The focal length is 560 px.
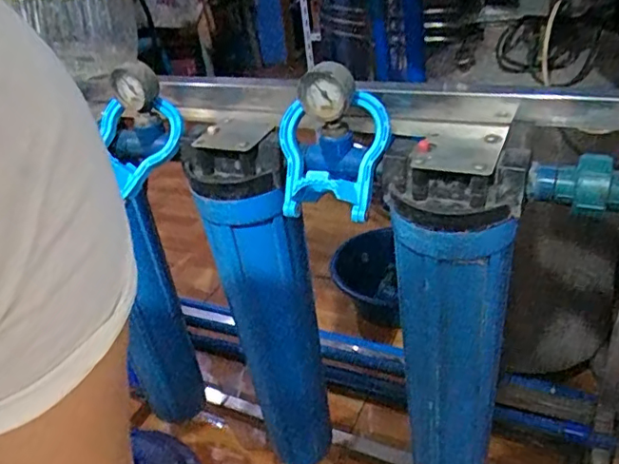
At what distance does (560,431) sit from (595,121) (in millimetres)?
632

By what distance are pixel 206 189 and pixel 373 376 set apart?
0.684 m

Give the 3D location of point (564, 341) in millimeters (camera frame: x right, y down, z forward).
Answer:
(508, 219, 1112)

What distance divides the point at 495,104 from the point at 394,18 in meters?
0.690

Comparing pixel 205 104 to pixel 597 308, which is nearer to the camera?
pixel 205 104

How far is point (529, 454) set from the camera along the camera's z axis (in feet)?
3.668

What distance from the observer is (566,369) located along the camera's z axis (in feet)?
3.748

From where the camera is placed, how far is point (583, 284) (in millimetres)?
1017

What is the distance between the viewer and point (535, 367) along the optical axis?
117.9cm

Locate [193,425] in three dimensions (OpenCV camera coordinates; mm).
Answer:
(-267, 445, 1284)

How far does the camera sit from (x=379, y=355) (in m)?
1.164

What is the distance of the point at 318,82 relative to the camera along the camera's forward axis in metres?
0.540

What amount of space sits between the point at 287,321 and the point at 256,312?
0.042 metres

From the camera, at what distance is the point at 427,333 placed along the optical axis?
0.624 m

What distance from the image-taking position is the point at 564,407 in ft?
3.378

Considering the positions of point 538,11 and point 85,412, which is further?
point 538,11

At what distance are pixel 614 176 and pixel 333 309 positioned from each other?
3.736ft

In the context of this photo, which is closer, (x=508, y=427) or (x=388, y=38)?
(x=508, y=427)

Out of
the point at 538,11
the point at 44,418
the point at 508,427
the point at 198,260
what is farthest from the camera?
the point at 198,260

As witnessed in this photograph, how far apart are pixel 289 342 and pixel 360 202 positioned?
0.891 feet

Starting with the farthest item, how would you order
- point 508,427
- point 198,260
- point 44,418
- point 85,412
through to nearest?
point 198,260 → point 508,427 → point 85,412 → point 44,418

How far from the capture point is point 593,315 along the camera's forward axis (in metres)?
1.044

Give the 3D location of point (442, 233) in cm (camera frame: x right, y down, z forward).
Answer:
(12.1, 0.1, 50.6)
